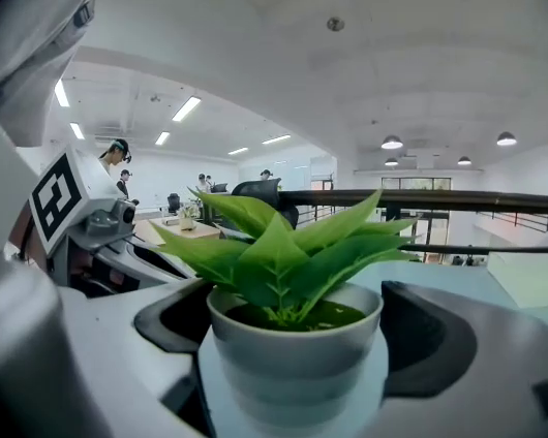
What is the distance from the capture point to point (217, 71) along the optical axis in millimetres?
1251

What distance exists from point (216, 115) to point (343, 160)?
480.4cm

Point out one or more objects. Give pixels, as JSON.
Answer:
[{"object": "potted plant", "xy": [293, 255]}]

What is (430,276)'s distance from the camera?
0.33 meters

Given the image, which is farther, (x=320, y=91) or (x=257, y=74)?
(x=320, y=91)

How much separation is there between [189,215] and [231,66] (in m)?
1.73

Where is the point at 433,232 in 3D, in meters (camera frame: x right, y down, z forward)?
(7.588, 0.838, 5.262)

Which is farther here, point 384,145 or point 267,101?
point 384,145

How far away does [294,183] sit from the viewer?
6.09 m

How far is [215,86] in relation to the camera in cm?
132.8

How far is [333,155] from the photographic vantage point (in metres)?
4.45

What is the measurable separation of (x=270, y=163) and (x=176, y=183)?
4200 mm

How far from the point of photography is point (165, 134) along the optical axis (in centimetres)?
397.6

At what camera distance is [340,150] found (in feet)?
14.80

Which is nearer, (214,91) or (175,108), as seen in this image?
(214,91)

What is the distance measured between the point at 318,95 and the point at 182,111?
9.972 ft

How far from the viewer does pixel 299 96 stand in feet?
7.81

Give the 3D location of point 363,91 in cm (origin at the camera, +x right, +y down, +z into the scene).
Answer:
(213.2, -315.6, 274.1)
